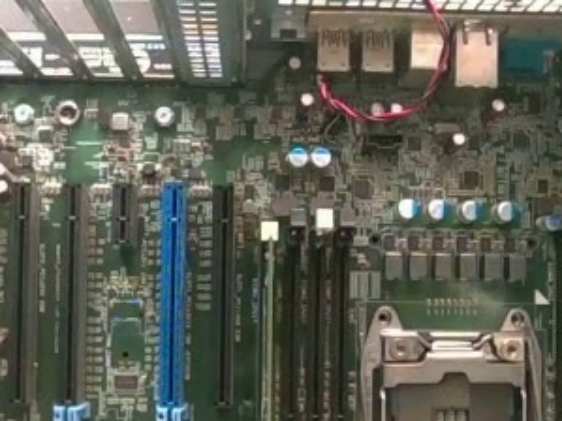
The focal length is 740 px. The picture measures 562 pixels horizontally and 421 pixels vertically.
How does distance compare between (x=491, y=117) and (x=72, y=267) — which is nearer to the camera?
(x=72, y=267)

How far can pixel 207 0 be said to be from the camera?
22.3cm

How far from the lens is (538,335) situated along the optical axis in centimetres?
31.1

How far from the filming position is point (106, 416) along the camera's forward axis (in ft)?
0.97

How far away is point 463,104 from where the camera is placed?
31.7 cm

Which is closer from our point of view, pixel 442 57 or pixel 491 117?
pixel 442 57

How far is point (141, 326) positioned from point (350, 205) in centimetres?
10.0

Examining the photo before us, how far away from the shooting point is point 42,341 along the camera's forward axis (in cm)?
29.9

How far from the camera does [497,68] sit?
0.958 ft

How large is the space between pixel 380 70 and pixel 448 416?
0.472 feet

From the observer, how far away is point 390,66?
30.2cm

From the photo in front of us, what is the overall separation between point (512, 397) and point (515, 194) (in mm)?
85

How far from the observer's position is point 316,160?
0.30m

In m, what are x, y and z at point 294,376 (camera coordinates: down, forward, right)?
(0.069, 0.300, 0.005)

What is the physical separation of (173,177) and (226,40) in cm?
7.3

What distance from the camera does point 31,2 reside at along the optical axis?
0.23 metres

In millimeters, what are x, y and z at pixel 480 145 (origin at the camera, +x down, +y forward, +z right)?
(-27, 318, 84)

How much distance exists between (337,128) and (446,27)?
0.06 metres

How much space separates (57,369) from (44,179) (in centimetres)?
7.9

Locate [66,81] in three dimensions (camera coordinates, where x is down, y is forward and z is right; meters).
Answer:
(-0.053, 0.311, -0.089)
